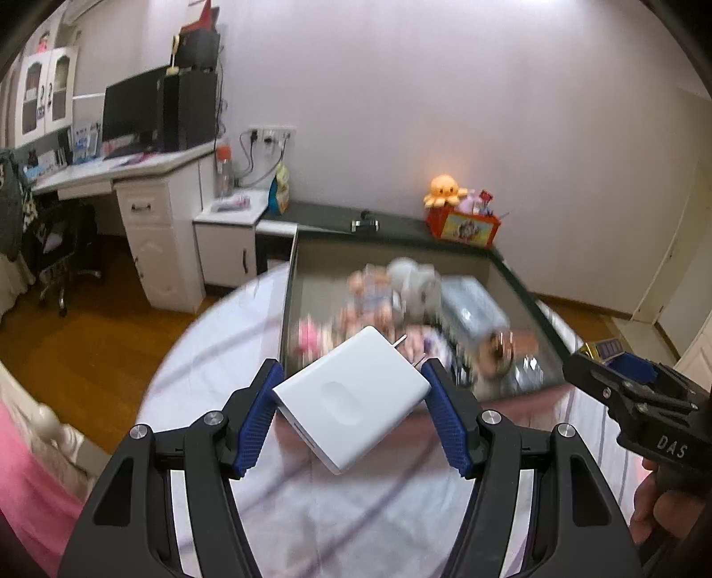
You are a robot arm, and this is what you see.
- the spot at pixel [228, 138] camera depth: 1.15 metres
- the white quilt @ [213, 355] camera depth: 0.22 metres
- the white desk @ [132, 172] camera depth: 0.73 metres
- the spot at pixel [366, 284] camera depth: 0.22 metres
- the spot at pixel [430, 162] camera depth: 1.23 metres
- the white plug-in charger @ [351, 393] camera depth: 0.09 metres
